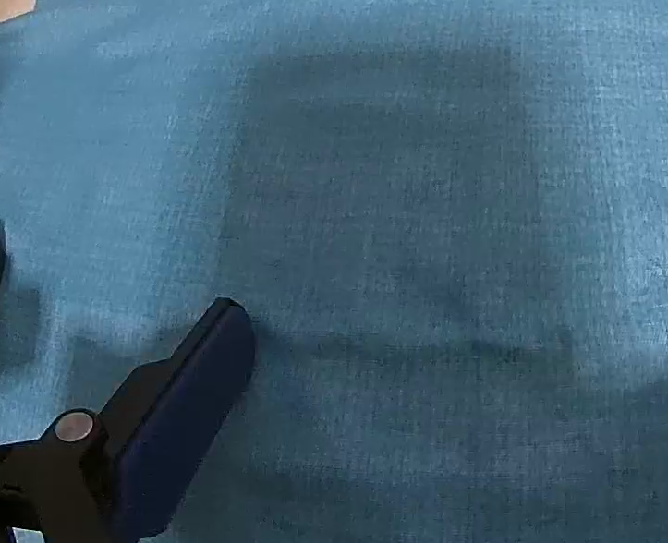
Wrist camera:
Query: Is the spot at pixel (313, 315) farther from the camera than the sheet @ (481, 15)?
Result: no
Query: Please identify which of the spot at pixel (272, 47) and the spot at pixel (522, 281) is nearest the camera.
Result: the spot at pixel (522, 281)
Query: i need the depth for the spot at pixel (179, 39)
Result: 17.7 centimetres
Query: What depth does the camera see the spot at pixel (107, 341) at?
Result: 13.6 centimetres
